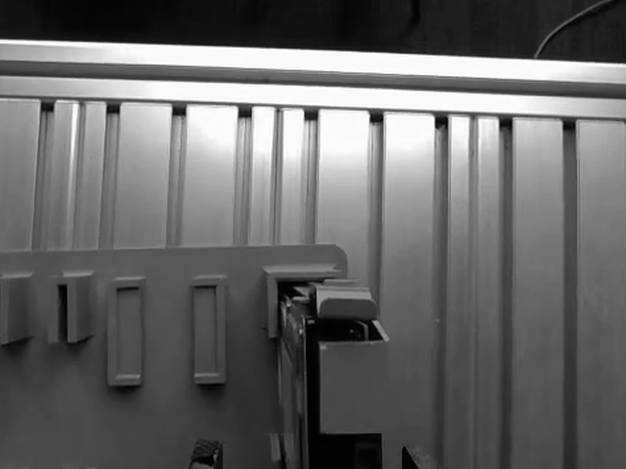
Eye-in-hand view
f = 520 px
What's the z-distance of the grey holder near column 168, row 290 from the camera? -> Roughly 293 mm.
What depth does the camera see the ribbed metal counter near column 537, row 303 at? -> Roughly 323 mm.
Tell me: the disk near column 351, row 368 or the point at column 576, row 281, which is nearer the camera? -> The disk near column 351, row 368.
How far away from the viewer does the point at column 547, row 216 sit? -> Roughly 326 mm.
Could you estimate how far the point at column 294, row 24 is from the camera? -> Roughly 1174 mm.
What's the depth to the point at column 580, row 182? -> Roughly 329 mm.
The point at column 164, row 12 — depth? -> Roughly 1146 mm.
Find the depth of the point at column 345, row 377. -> Roughly 149 mm.
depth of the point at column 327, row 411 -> Roughly 148 mm.
